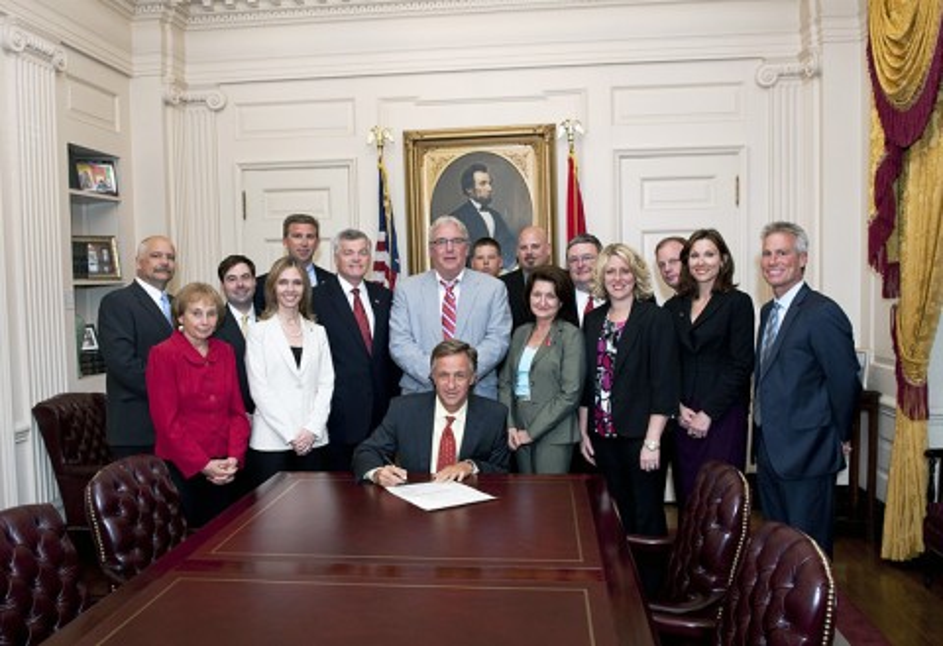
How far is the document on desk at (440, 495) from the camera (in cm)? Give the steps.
Opposite edges: (385, 487), (495, 498)
Real size ~ 34.1 cm
Size in pixels = sqrt((495 - 385)**2 + (498 - 487)**2) = 111 px
Focal length ~ 810 px
Distance from the camera = focal length * real size / size in pixels = 810 * 34.1 / 111 = 248.8 cm
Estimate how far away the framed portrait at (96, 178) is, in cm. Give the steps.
Opposite edges: (76, 177), (116, 177)
Real size ~ 26.5 cm
Size in pixels = 116 - 76 = 40 px
Distance from the camera = focal length * real size / size in pixels = 810 * 26.5 / 40 = 536.6 cm
